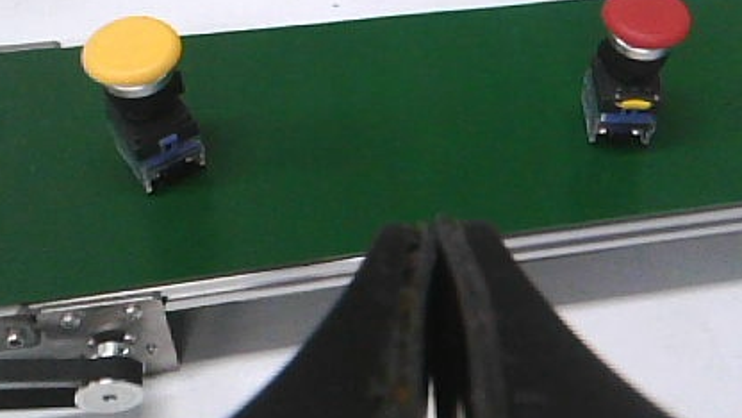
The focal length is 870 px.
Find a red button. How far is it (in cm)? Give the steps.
Pixel: (648, 16)
Endpoints: (604, 11), (688, 25)
Apparent span = sqrt((688 - 604)**2 + (25 - 11)**2) = 85 px
Real span ~ 3.6 cm
Depth = focal length * real span / apparent span = 870 * 3.6 / 85 = 36.8 cm
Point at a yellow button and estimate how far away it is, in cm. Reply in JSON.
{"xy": [136, 49], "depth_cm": 35.0}
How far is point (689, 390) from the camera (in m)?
0.41
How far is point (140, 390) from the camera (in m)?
0.36
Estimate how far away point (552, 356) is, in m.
0.08
